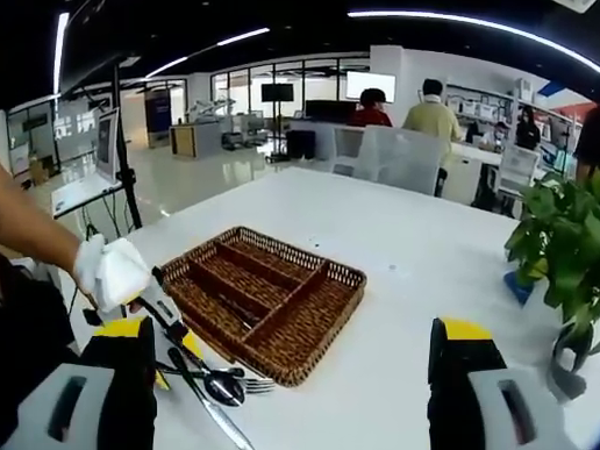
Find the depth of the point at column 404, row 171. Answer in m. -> 1.147 m
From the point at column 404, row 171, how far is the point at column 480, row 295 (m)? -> 0.824 m
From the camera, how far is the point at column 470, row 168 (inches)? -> 87.5 in
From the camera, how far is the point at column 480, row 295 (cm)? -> 45.9 cm
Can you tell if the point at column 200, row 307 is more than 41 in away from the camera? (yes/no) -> no
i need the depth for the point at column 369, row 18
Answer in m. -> 3.142 m
